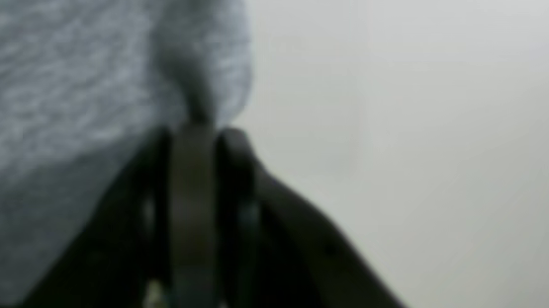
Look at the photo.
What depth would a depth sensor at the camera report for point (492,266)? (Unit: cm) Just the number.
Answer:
13.1
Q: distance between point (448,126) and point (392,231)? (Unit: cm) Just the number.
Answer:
2.5
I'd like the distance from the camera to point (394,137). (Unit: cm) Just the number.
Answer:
11.9
